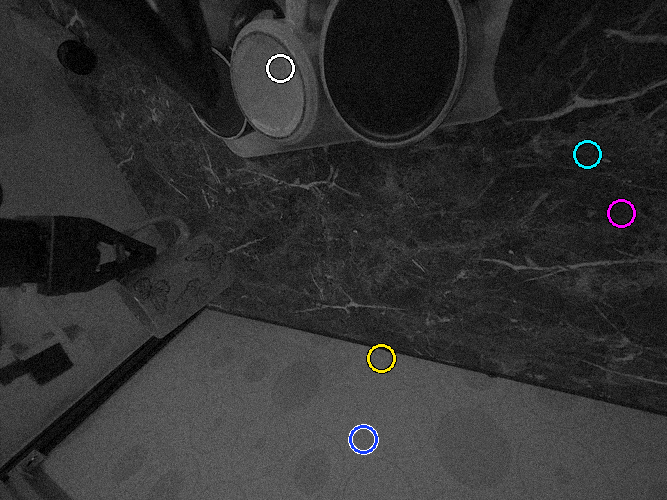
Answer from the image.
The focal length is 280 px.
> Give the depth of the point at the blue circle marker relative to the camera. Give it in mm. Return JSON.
{"value_mm": 461}
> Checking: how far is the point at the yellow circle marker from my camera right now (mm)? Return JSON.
{"value_mm": 566}
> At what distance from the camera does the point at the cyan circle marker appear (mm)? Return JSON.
{"value_mm": 238}
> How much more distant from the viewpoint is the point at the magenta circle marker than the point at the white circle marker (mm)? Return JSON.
{"value_mm": 34}
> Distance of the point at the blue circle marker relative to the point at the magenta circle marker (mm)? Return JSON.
{"value_mm": 452}
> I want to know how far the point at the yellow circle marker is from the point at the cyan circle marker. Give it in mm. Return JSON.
{"value_mm": 458}
